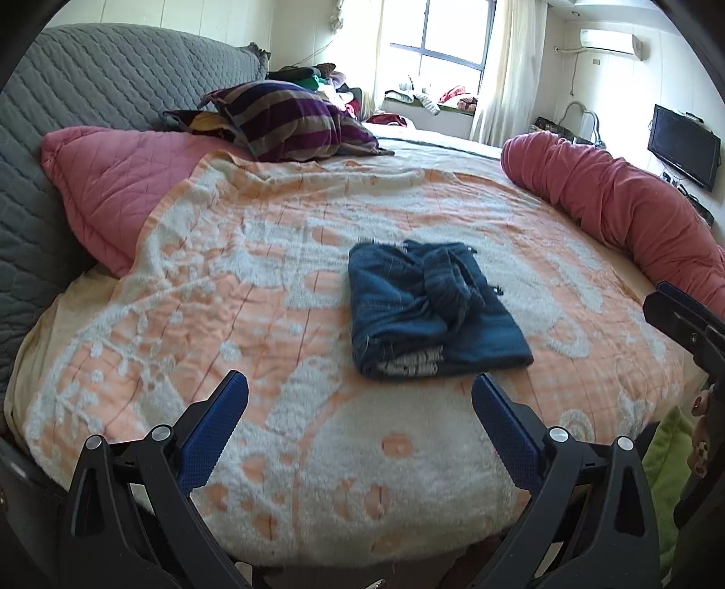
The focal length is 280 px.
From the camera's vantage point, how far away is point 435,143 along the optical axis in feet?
4.116

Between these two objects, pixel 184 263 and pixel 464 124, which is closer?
pixel 184 263

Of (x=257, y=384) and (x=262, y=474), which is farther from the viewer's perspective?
(x=257, y=384)

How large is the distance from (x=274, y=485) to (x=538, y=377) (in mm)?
277

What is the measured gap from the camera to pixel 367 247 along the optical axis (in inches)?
13.77

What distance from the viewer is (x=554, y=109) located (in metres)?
2.148

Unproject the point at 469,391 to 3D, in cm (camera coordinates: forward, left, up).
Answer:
(24.3, -10.5, -8.9)

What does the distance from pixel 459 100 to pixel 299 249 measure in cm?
303.8

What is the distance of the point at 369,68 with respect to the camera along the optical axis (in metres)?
1.954

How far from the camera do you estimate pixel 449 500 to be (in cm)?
16.7

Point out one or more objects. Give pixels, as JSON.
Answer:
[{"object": "TV", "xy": [682, 152]}]

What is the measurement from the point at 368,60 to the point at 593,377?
113.18 inches

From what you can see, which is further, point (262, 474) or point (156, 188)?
point (156, 188)

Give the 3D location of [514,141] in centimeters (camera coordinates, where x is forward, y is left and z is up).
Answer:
(81.3, -58.6, 59.7)

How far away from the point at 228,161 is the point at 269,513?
1.970ft

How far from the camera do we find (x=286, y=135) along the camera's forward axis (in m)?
0.609

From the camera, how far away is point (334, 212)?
51.3 cm

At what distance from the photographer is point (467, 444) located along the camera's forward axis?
20.1 cm
